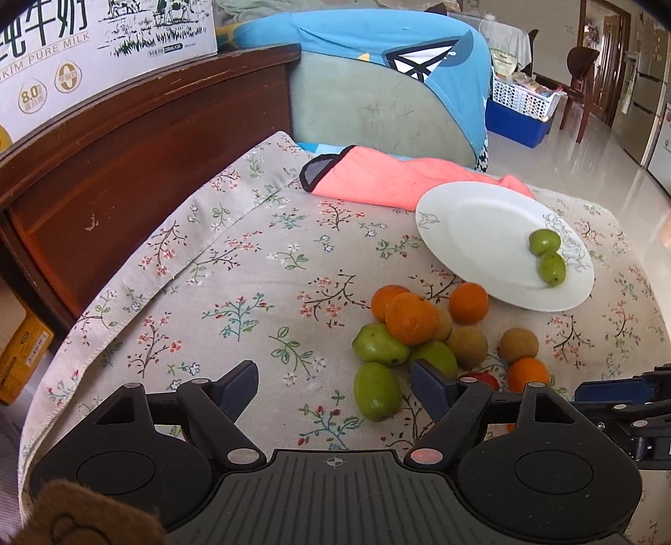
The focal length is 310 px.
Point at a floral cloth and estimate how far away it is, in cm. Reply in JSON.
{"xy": [262, 271], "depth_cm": 26.9}
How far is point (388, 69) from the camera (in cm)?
37.4
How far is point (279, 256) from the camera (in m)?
0.280
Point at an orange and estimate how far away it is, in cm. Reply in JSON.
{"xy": [411, 318], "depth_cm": 17.9}
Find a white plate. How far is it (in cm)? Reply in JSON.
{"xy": [474, 226], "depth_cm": 30.3}
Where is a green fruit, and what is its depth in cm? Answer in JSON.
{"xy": [378, 398], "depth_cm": 17.1}
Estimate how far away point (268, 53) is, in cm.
32.5
